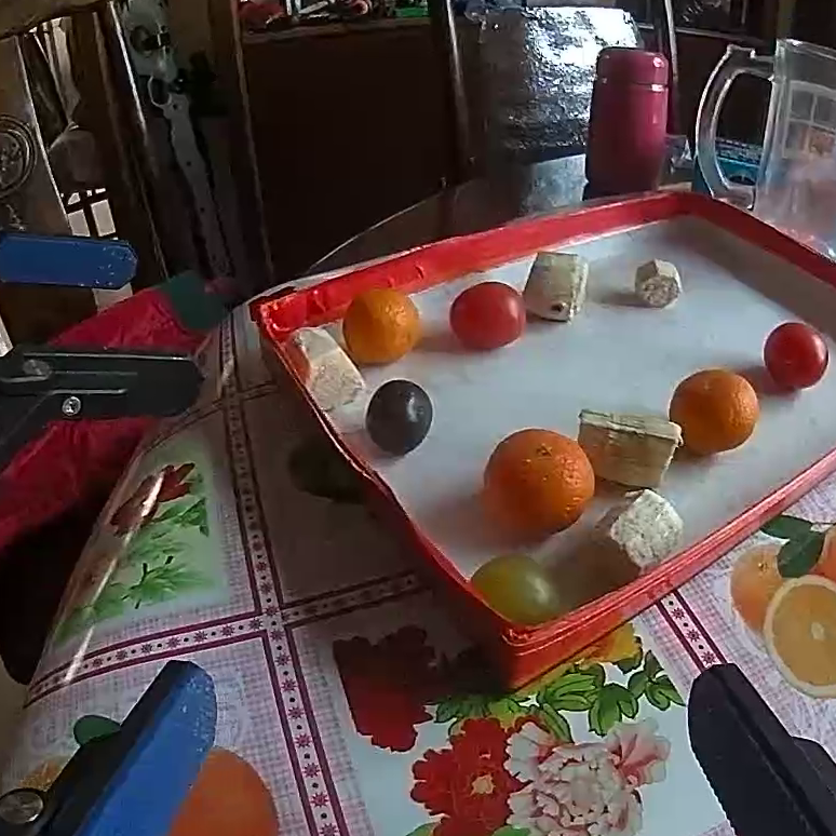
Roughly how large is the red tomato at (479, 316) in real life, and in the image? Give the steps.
True span ≈ 3.4 cm
Opposite edges: (451, 324), (523, 306)
Span in pixels = √((523 − 451)² + (324 − 306)²) = 74 px
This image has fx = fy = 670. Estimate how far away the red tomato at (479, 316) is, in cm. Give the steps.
Depth = focal length × true span ÷ span in pixels = 670 × 3.4 ÷ 74 = 30.8 cm
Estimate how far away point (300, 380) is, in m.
0.240
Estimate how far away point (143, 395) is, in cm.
15.6
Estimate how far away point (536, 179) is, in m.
0.573
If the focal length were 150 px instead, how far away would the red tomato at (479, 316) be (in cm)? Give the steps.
Depth = focal length × true span ÷ span in pixels = 150 × 3.4 ÷ 74 = 6.9 cm
